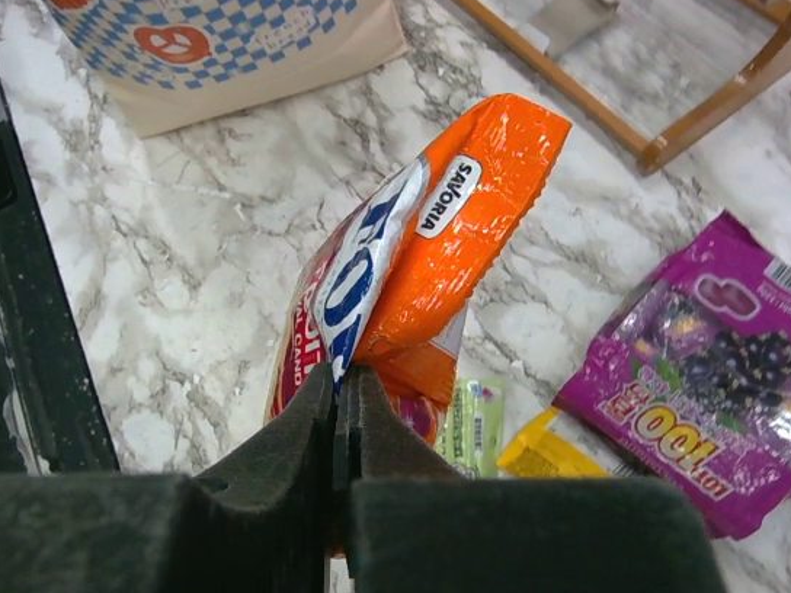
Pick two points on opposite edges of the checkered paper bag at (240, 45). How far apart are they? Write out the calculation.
True size ~ 27.7 cm
Opposite edges: (74, 45), (404, 45)
Apparent size = 404 - 74 = 330 px
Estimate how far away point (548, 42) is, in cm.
49.0
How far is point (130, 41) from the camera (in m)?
0.40
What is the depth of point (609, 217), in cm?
44.6
